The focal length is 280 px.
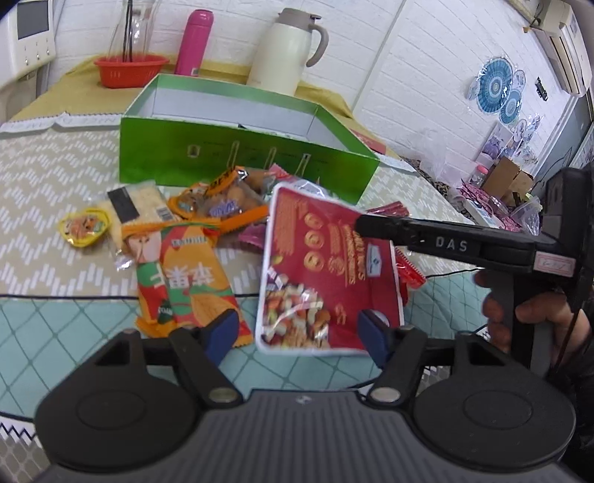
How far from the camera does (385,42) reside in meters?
0.687

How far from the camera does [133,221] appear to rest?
0.182 m

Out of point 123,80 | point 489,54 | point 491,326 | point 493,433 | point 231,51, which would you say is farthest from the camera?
point 489,54

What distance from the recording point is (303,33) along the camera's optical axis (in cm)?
52.5

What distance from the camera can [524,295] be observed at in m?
0.141

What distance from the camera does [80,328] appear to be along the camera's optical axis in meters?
0.120

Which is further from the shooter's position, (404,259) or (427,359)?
(404,259)

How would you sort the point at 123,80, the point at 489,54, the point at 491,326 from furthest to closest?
the point at 489,54
the point at 123,80
the point at 491,326

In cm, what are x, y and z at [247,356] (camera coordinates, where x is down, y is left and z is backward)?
(6.7, 3.6, -15.8)

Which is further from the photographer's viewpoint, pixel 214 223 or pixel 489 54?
pixel 489 54

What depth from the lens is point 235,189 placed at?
0.657ft

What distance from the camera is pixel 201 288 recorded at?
163 mm

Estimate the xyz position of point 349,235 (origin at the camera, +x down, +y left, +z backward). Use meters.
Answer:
(-0.009, -0.034, -0.219)

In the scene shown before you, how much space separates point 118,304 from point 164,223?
0.065 metres

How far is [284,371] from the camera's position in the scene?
15.9cm

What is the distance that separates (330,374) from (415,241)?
105 millimetres

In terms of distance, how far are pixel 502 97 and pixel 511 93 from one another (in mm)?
93

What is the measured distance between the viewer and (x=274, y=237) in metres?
0.186

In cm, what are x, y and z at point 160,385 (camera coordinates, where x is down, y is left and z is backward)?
(3.5, 3.6, -5.6)

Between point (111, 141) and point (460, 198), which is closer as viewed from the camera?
point (111, 141)

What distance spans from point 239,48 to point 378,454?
2.679 ft

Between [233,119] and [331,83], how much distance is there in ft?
1.656

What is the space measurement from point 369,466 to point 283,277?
5.78 inches
